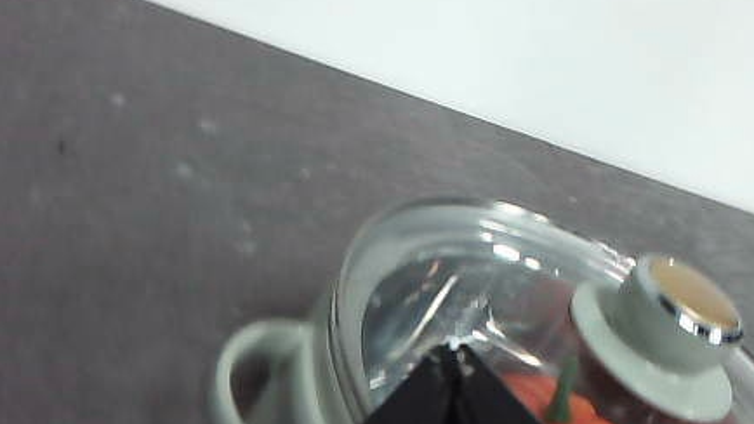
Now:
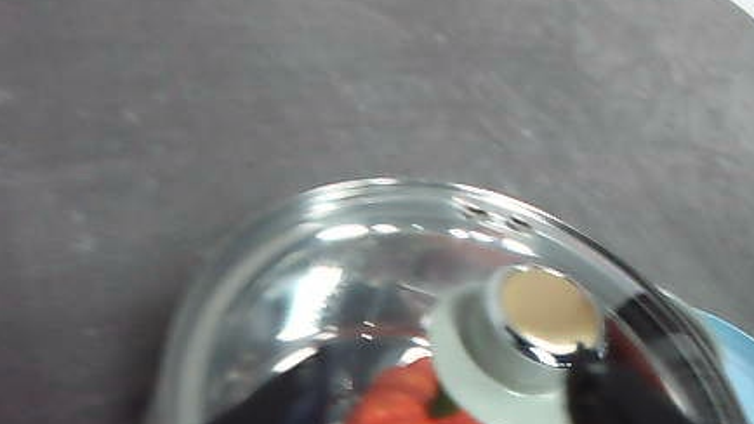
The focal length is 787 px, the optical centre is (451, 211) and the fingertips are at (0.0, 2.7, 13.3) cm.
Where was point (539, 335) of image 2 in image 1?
[687, 306]
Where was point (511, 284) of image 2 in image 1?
[664, 273]
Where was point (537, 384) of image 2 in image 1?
[676, 361]
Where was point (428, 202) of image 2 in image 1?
[570, 252]
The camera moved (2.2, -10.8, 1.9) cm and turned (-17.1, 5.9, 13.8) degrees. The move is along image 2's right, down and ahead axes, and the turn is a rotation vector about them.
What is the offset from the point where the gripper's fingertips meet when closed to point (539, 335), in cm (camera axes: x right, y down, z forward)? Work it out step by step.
Same point in image 1: (687, 306)
Lens distortion: small
Without the rotation = (687, 306) rotated by (17.1, -5.9, -13.8) degrees = (592, 22)
Disparity in y = 22 − 335 = -313 px
Pixels from centre = 22 − 211 = -189 px
Depth = (focal length × move down − pixels from centre × move ahead) ÷ disparity = (787 × (-10.8) − (-189) × 1.9) ÷ (-313) = (-8499.6 − (-359.1)) ÷ (-313) = -8140.5 ÷ (-313) = 26.0 cm
Right of the camera = (x − centre x) × depth ÷ focal length = (539 − 451) × 26.0 ÷ 787 = 2.9 cm
Down from the camera = (y − centre y) × depth ÷ focal length = (335 − 211) × 26.0 ÷ 787 = 4.1 cm
From the fingertips = (right, down, depth) − fingertips = (2.9, 4.1, 26.0) − (0.0, 2.7, 13.3) = (2.9, 1.4, 12.7) cm
Between the fingers? no
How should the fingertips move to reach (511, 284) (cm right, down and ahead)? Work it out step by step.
Same point in image 1: (664, 273)
Lens distortion: small
Without the rotation = (664, 273) rotated by (17.1, -5.9, -13.8) degrees = (564, -6)
Disparity in y = -6 − 284 = -290 px
Pixels from centre = -6 − 211 = -217 px
Depth = (focal length × move down − pixels from centre × move ahead) ÷ disparity = (787 × (-10.8) − (-217) × 1.9) ÷ (-290) = (-8499.6 − (-412.3)) ÷ (-290) = -8087.3 ÷ (-290) = 27.9 cm
Right of the camera = (x − centre x) × depth ÷ focal length = (511 − 451) × 27.9 ÷ 787 = 2.1 cm
Down from the camera = (y − centre y) × depth ÷ focal length = (284 − 211) × 27.9 ÷ 787 = 2.6 cm
From the fingertips = (right, down, depth) − fingertips = (2.1, 2.6, 27.9) − (0.0, 2.7, 13.3) = (2.1, -0.1, 14.6) cm
Between the fingers? no
